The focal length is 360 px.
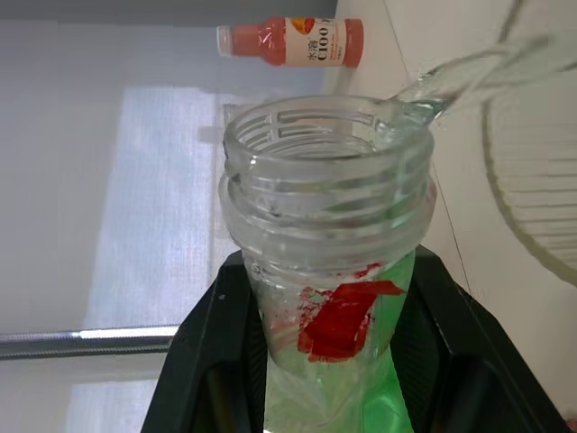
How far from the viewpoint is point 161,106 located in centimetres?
92.3

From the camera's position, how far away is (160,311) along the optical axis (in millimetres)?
762

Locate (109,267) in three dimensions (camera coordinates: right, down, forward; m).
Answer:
(-0.399, 0.120, 0.790)

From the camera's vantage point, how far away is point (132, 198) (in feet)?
2.791

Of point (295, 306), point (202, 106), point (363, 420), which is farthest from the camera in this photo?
point (202, 106)

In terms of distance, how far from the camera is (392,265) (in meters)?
0.062

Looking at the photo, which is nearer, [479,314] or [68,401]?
[479,314]

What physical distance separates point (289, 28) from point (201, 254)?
1.717 ft

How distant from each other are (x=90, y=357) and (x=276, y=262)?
845mm

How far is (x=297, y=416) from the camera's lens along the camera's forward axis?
89mm

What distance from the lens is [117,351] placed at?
737 mm

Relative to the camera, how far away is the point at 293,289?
0.201ft

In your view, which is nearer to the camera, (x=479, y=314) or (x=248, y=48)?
(x=479, y=314)

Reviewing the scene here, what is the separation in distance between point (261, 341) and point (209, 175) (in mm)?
847

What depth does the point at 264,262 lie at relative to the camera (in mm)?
63

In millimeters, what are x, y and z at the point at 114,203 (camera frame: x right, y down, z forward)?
(-414, -25, 843)

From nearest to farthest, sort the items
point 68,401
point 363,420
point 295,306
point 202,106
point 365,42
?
point 295,306
point 363,420
point 365,42
point 68,401
point 202,106

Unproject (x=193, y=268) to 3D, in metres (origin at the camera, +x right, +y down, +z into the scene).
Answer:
(-0.214, 0.123, 0.806)

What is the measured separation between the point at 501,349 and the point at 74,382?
878mm

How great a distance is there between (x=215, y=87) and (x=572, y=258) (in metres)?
0.934

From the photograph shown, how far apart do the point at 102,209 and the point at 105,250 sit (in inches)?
3.94

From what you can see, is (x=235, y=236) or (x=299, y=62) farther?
(x=299, y=62)

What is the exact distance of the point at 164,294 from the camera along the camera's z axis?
777 millimetres
